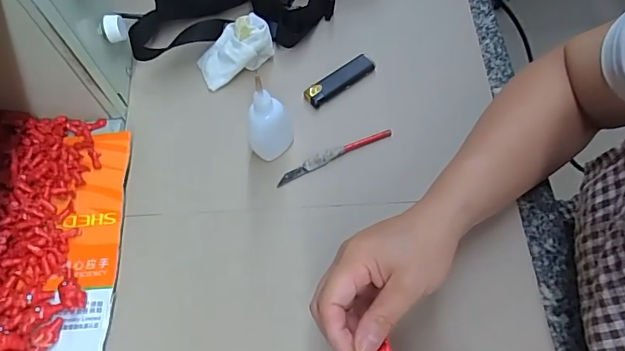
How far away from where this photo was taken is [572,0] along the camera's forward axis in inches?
67.60

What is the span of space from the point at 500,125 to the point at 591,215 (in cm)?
10.0

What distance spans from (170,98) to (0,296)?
0.800 ft

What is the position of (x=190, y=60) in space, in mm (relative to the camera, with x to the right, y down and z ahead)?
(-138, -130, 534)

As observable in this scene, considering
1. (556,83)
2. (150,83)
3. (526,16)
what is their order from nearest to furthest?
1. (556,83)
2. (150,83)
3. (526,16)

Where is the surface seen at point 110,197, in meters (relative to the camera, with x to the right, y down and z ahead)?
(-0.187, 0.020, 0.439)

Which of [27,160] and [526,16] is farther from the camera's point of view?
[526,16]

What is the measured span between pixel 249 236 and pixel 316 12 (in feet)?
0.894

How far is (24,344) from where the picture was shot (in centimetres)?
36.8

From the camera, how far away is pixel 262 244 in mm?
428

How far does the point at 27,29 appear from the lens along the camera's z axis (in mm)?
371

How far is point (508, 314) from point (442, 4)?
37.6 cm

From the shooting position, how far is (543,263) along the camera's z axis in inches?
15.90

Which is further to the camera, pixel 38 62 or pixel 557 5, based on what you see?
pixel 557 5

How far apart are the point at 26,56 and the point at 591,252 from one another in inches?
18.27

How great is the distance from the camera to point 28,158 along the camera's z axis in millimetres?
443

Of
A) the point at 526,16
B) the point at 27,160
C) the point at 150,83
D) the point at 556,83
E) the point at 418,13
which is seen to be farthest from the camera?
the point at 526,16

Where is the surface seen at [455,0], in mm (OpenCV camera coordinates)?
(175, -214, 577)

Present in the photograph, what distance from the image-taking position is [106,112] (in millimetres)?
476

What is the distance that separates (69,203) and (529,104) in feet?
1.364

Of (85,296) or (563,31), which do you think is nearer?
(85,296)

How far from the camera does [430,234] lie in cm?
31.8

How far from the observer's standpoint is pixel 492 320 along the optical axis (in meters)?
0.384
